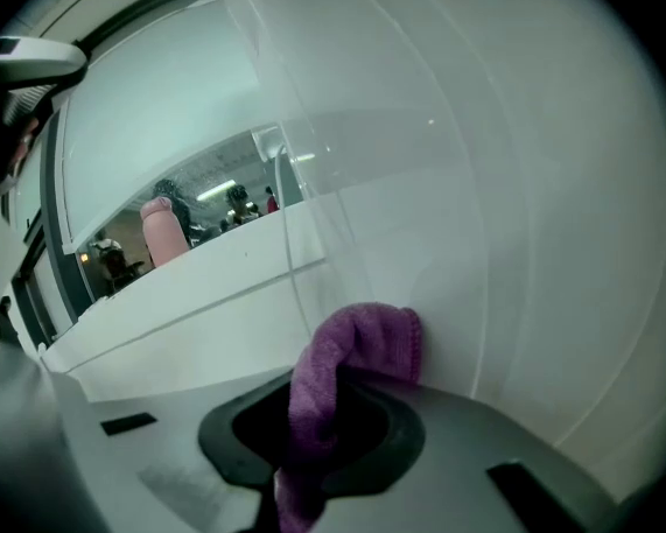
Which has more distance from the camera: the surface at <184, 367> or the purple cloth located at <355, 345>?
surface at <184, 367>
camera to the surface at <229, 297> distance pls
Measure in cm.
25.2
is the camera less than 20 centimeters away from the surface at <351, 327>
Reply YES or NO.
YES
Which of the surface at <242, 289> and the surface at <363, 364> is at the front, depth-wise?
surface at <363, 364>
how far apart the surface at <229, 297> and the surface at <242, 289>
Measure in cm.
2.6
I wonder if the surface at <342, 358> is further away from the camera than the surface at <256, 367>. Reply YES or NO.
NO
